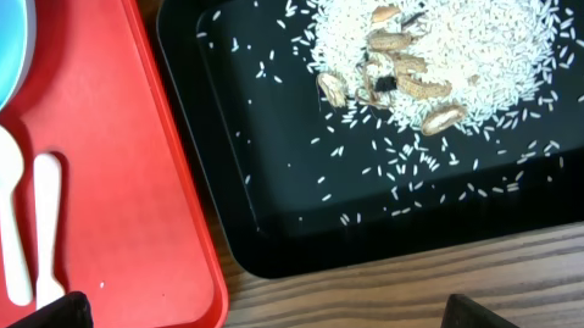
What is the depth value of the point at 194,287?
Answer: Approximately 303mm
Would you say the black tray at 282,229 lies more than 200mm from where the camera is? Reply YES or NO.
Answer: YES
From this vantage point, how far off is the point at 50,85?
Answer: Approximately 273mm
Can you measure the point at 182,26 to the black tray at 282,229?
Answer: Approximately 151mm
What depth would a depth sensor at the camera report for the point at 1,32?
Answer: Approximately 260mm
dist the point at 194,287 to the point at 541,53?
Answer: Approximately 280mm
